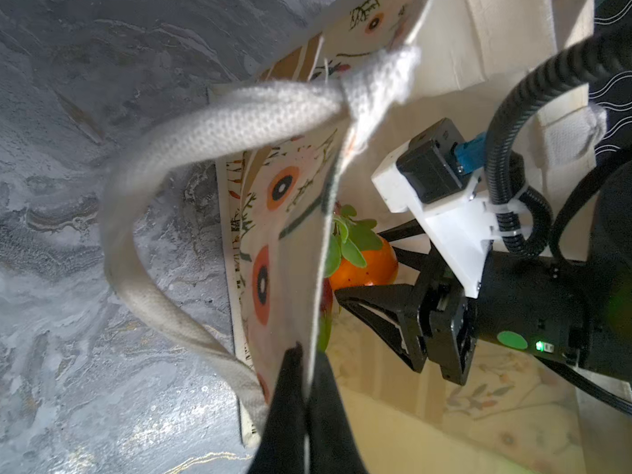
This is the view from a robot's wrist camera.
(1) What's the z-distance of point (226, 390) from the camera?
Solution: approximately 315 mm
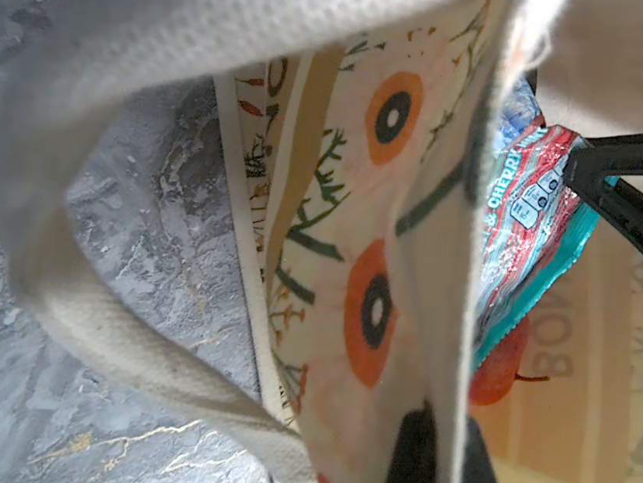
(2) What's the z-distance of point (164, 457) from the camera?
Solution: approximately 318 mm
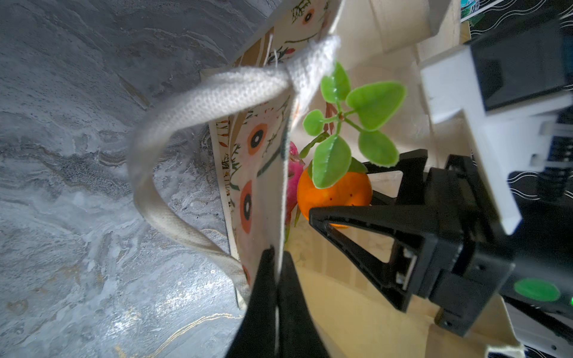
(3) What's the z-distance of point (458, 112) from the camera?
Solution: approximately 97 mm
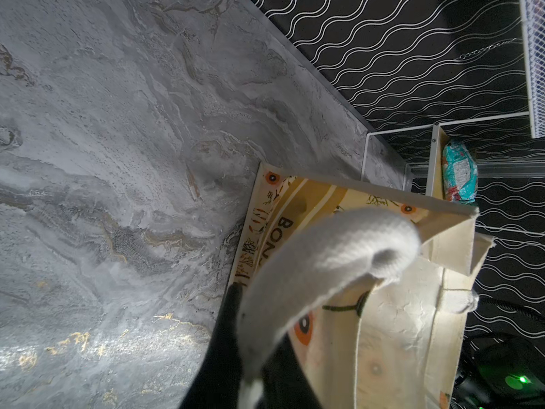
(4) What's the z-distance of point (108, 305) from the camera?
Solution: approximately 270 mm
